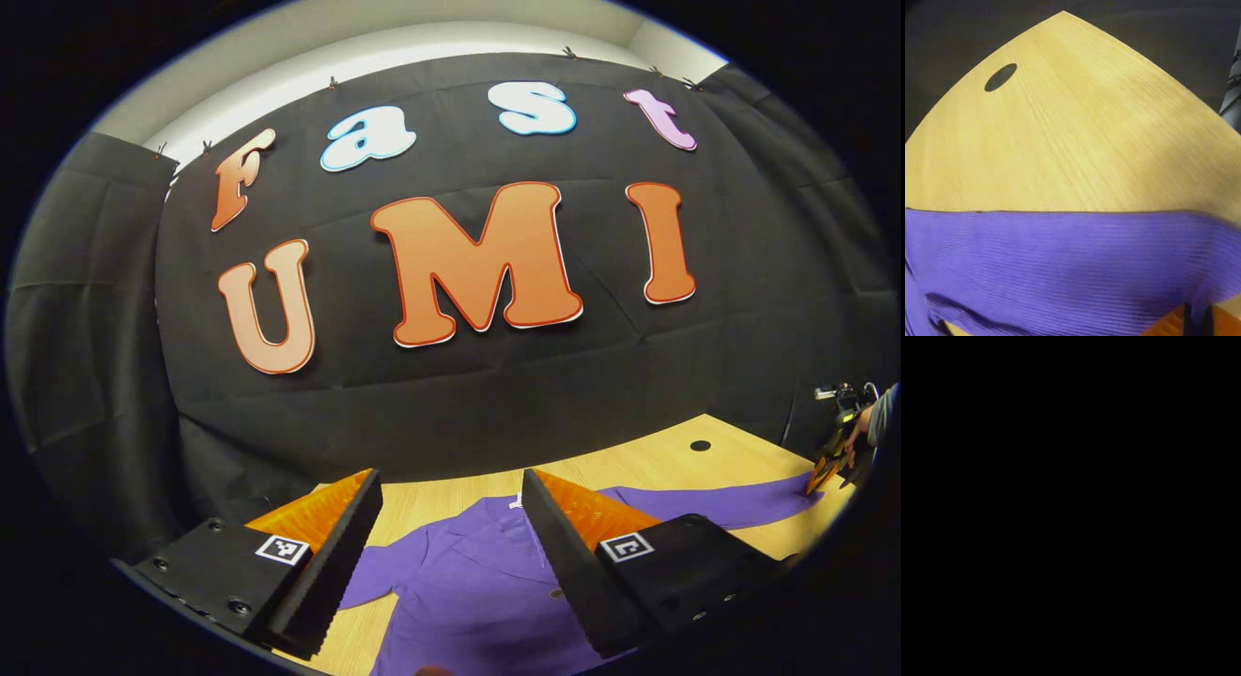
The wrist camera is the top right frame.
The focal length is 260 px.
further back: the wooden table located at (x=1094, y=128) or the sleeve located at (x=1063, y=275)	the wooden table
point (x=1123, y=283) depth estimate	0.129 m
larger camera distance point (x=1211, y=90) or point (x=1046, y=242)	point (x=1211, y=90)
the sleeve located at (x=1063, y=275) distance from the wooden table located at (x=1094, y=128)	0.115 m
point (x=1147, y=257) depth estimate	0.128 m
